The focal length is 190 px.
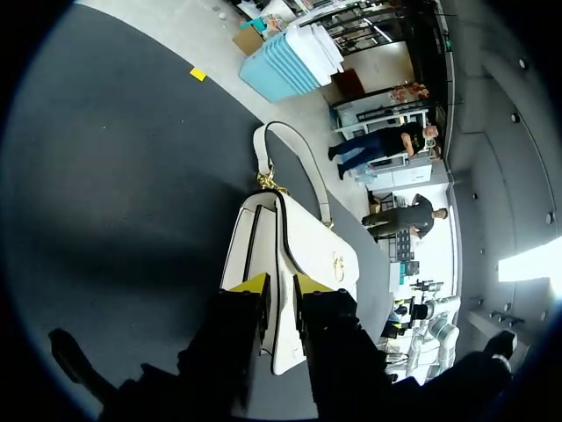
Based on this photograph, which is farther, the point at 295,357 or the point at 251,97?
the point at 251,97

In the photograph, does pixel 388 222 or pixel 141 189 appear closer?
pixel 141 189

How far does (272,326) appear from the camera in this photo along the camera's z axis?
0.10 meters

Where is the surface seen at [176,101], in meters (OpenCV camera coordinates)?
(-0.089, -0.092, 0.121)

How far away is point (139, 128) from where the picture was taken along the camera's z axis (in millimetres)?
96

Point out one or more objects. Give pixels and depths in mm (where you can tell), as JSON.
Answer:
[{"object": "small gold clasp", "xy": [337, 262]}, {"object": "bag", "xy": [307, 243], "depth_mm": 140}, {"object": "strap", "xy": [302, 151], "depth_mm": 260}]

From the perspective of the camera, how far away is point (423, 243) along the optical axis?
4.24 metres

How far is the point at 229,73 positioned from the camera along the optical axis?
1195 mm

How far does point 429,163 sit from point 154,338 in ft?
17.72

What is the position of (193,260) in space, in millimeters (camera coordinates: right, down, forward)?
(-65, 38, 124)

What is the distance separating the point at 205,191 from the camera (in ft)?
0.46

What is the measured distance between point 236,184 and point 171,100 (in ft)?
0.33

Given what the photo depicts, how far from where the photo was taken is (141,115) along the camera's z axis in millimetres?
97

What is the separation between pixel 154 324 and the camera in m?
0.09

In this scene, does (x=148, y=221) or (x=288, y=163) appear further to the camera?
(x=288, y=163)

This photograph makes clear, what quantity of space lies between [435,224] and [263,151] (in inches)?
241.77

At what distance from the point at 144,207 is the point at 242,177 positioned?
99 millimetres

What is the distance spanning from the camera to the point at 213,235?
143 millimetres
